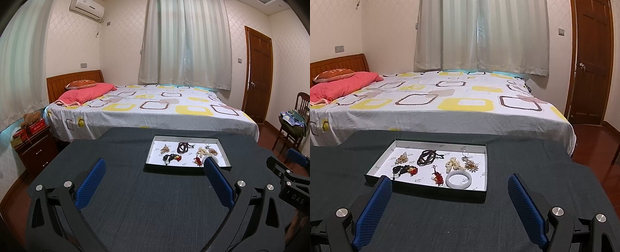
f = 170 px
How distant is the red charm at (437, 177) from point (519, 247)?

0.28 m

How far is the bed at (420, 107) from where the picture was taken?

0.78 m

Tell me whether the red charm at (437, 177) is closer to the camera than point (509, 40). Reply YES or NO.

YES

How far is point (532, 141) from where the picture was taken?

0.65 m

does the camera sit more than 0.24 m from point (465, 214)
Reply YES or NO.

YES

how far away is point (428, 51) from the camera in this shot

1.91 m

